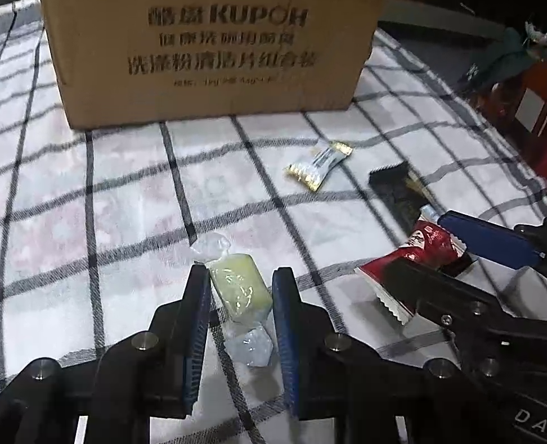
- The checked tablecloth @ 19,230 — depth? I need it in centimeters. A rough figure will do. Tell me briefly.
- Roughly 17 centimetres.
- Does pixel 434,275 appear closer to the camera than the cardboard box @ 211,15 in this picture? Write 1 for yes and 0 for no.
- 1
- Tell me the distance from the viewpoint to pixel 16,119. I need it in centimeters. A rough figure will do. Tell me briefly.
- Estimated at 22 centimetres.
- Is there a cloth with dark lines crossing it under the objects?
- Yes, the objects are on a white cloth with dark crossing lines.
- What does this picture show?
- Black gripper fingers are around a pale green wrapped candy on a checked cloth, with other small wrapped items and a printed cardboard box nearby.
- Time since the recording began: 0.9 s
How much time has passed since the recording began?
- 0.9 seconds have passed since the recording began.
